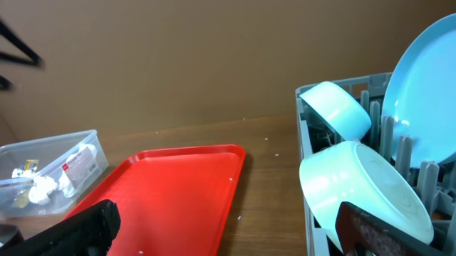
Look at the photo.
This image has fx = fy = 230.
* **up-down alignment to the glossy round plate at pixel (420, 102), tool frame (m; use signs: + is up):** -0.031
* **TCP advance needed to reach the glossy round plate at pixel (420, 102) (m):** 0.241
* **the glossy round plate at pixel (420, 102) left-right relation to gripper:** right
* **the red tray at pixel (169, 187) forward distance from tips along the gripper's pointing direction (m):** 0.278
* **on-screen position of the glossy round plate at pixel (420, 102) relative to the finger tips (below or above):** above
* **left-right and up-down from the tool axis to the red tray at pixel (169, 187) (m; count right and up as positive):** [-0.108, -0.214]
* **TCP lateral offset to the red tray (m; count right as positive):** -0.108
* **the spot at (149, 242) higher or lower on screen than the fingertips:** lower
